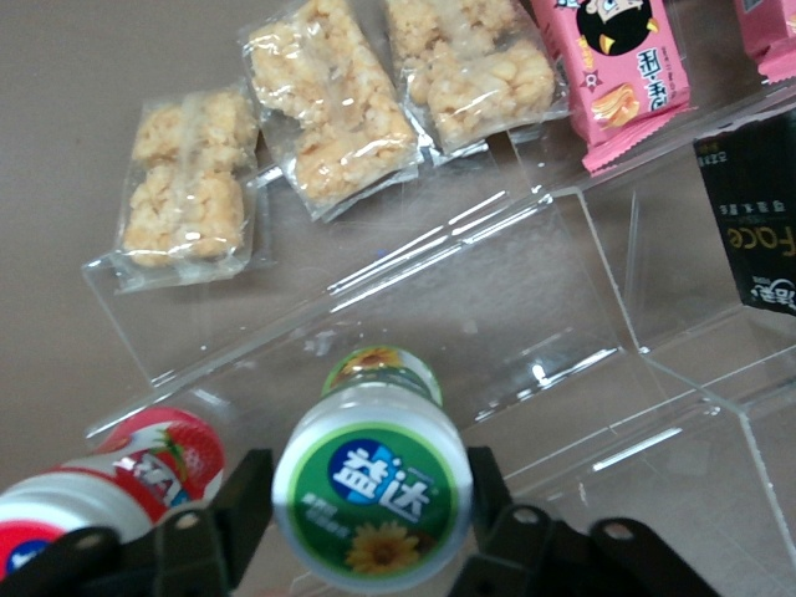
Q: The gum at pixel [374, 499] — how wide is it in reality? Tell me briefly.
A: It measures about 55 mm.
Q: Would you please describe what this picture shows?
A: A gripper's black fingers are on either side of a white and green bottle, with a red and white bottle, clear-wrapped snack bars, pink snack packets and a black package nearby in and around clear plastic compartments.
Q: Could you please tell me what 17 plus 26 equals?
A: It equals 43
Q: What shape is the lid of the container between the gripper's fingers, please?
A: Round, like a disc
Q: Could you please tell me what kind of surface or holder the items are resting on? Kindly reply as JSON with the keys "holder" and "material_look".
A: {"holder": "divided tray", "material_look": "clear plastic"}
